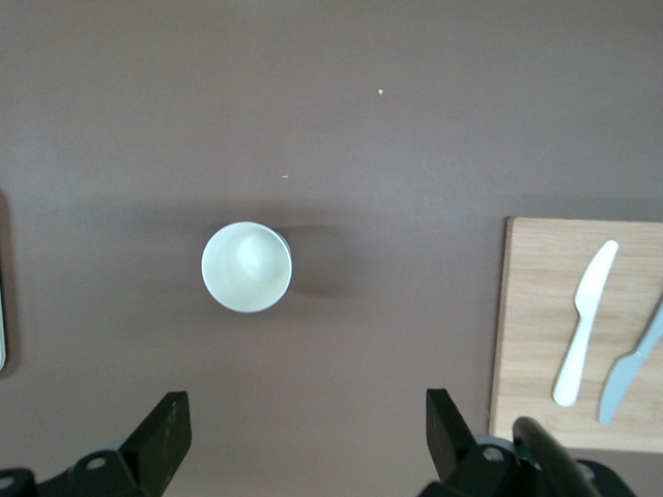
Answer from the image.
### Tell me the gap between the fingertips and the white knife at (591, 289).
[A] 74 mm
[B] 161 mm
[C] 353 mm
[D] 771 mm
[C] 353 mm

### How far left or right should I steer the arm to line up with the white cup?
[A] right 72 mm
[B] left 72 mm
[B] left 72 mm

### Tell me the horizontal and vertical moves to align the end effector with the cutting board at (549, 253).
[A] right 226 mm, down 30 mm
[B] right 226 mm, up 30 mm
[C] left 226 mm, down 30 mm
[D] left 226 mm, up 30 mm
[B] right 226 mm, up 30 mm

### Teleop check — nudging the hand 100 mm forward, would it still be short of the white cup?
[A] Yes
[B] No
[A] Yes

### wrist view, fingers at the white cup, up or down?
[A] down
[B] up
[B] up

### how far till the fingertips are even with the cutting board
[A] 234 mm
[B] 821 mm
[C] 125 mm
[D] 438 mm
[A] 234 mm

